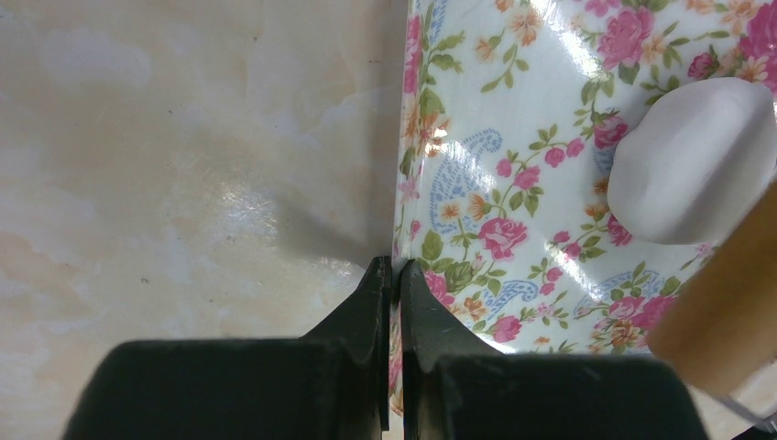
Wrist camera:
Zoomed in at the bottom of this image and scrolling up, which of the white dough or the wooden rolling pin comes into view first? the wooden rolling pin
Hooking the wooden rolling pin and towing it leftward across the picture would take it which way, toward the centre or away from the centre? toward the centre
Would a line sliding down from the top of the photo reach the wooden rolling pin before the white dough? no
